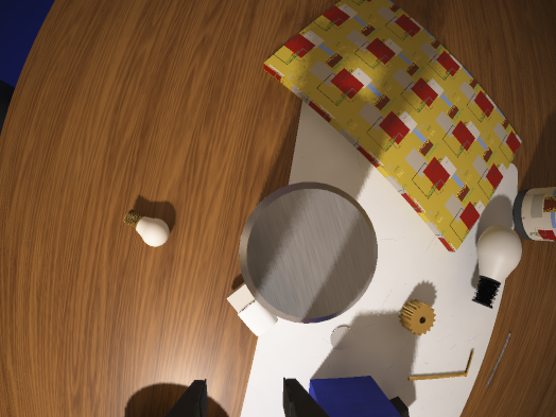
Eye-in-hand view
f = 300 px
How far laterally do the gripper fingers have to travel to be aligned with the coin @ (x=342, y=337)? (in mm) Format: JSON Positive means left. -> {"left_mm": -90}
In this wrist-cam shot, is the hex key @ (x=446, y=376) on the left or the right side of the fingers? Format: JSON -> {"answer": "right"}
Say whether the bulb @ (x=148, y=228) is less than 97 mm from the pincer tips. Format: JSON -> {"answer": false}
